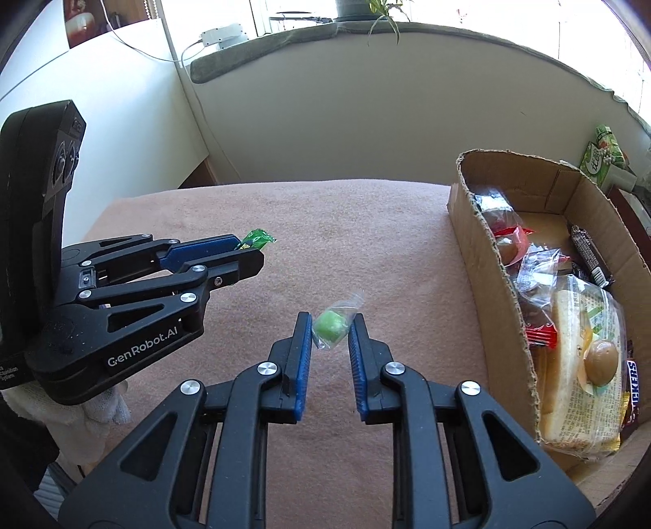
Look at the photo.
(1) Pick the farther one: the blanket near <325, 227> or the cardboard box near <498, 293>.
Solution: The blanket.
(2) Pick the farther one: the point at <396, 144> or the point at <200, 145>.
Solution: The point at <200, 145>.
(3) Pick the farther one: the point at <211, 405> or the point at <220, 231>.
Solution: The point at <220, 231>.
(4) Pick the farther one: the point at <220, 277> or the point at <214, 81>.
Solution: The point at <214, 81>.
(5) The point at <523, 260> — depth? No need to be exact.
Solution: Approx. 0.12 m.
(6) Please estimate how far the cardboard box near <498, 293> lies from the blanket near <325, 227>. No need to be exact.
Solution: Approx. 0.15 m.
